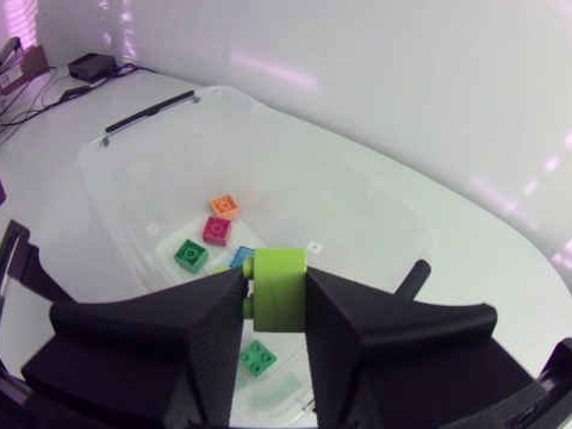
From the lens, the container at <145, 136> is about 0.248 m away.
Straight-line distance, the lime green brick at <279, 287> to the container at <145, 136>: 0.238 m.
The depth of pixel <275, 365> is 0.270 m.
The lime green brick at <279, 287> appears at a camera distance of 0.090 m.
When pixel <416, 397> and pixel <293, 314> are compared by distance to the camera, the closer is pixel <416, 397>.
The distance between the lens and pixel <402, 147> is 0.492 m.
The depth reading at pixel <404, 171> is 0.489 m.
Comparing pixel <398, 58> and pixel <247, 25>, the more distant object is pixel <247, 25>.
